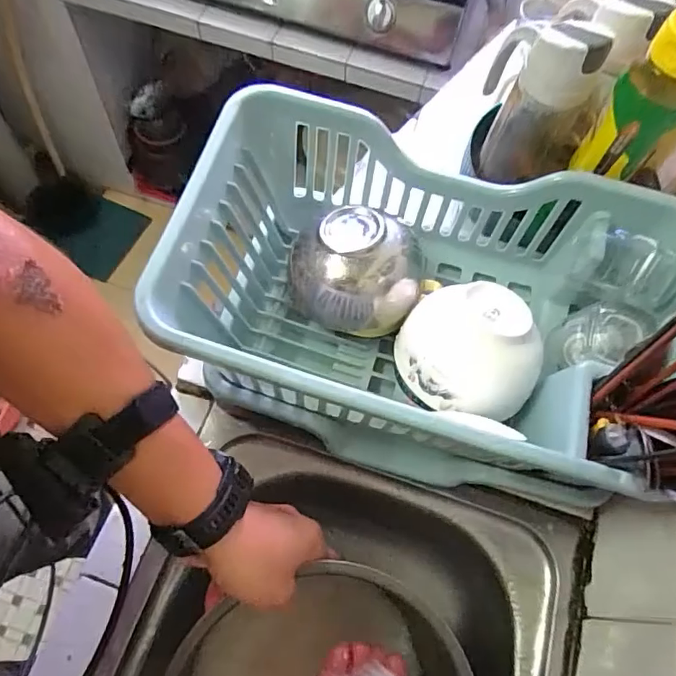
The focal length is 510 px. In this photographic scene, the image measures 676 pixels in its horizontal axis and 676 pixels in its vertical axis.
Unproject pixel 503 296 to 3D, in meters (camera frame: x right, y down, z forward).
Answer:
(0.145, -0.035, 0.448)

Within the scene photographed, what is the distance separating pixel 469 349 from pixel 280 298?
0.199m

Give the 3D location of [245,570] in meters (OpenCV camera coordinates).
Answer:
(-0.060, 0.150, 0.321)

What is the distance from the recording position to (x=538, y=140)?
0.556 meters

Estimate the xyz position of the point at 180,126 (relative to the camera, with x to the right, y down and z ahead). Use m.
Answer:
(-0.409, -0.547, 1.360)

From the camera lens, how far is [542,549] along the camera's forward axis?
0.494 metres

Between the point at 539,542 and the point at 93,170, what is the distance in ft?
4.832

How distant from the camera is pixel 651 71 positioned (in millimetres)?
427

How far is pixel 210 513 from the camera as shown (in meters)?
0.305

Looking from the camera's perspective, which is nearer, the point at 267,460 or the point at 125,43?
the point at 267,460

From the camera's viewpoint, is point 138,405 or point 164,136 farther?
point 164,136

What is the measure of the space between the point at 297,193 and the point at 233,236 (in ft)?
0.408

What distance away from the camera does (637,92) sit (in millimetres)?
438

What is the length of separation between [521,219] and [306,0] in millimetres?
735

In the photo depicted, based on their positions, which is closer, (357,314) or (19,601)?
(357,314)

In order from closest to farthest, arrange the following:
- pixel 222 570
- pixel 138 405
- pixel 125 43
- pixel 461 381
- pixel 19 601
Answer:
pixel 138 405 → pixel 222 570 → pixel 461 381 → pixel 19 601 → pixel 125 43

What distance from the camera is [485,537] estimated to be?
502 mm

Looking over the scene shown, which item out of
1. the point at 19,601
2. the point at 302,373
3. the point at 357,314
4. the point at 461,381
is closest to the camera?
the point at 302,373

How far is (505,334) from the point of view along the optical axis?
42.4 cm

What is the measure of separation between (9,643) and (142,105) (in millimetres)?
1278

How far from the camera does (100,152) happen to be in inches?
55.55

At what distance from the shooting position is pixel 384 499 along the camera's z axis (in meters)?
0.576

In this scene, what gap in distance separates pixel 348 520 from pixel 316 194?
367mm
